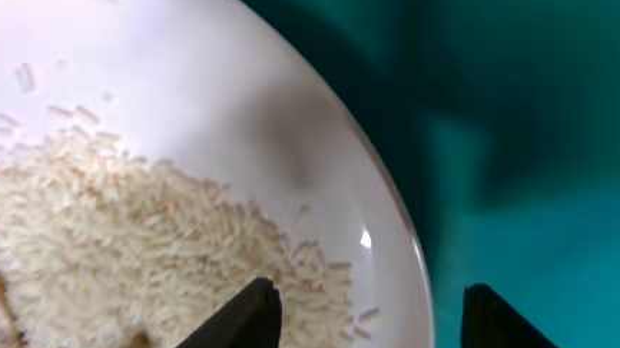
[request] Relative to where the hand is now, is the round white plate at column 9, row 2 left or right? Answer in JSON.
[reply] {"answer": "left"}
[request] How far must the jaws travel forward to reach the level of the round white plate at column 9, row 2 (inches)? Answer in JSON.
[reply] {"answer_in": 2.0}
